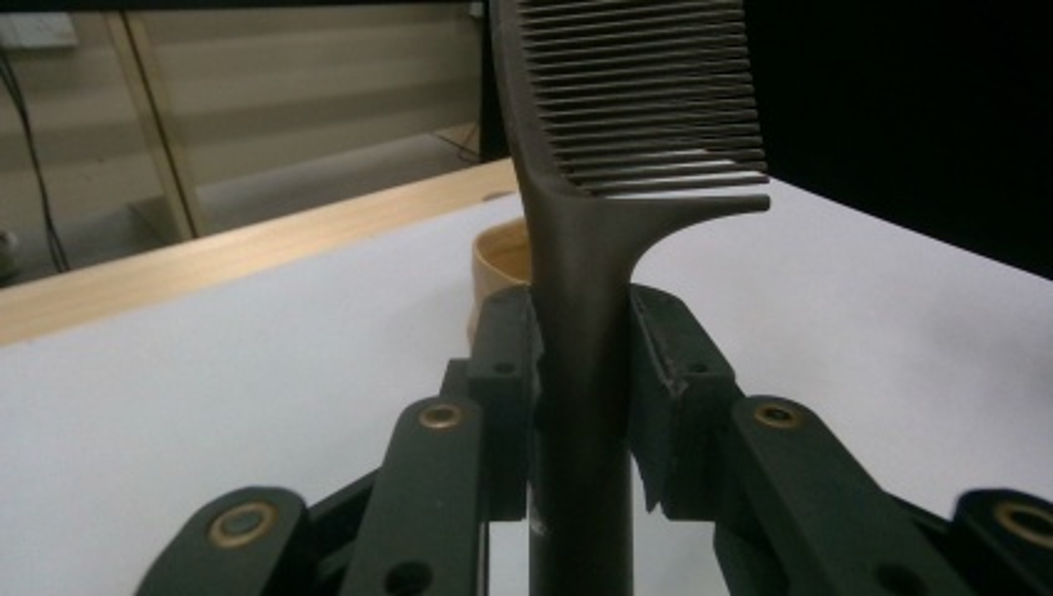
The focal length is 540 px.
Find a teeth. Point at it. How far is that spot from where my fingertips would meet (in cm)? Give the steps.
Where the fingertips would meet: at (576, 329), depth ~ 11.2 cm
Teeth: at (637, 65), depth ~ 9.2 cm
Forward = object depth - fingertip depth = 9.2 - 11.2 = -2.0 cm
Right of the fingertips ~ 0.9 cm
Down from the fingertips ~ -4.6 cm
Distance = sqrt(forward**2 + right**2 + down**2) = sqrt((-2.0)**2 + 0.9**2 + (-4.6)**2) = 5.1 cm
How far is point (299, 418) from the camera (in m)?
0.259
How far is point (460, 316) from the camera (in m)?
0.333
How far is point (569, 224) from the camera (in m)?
0.084
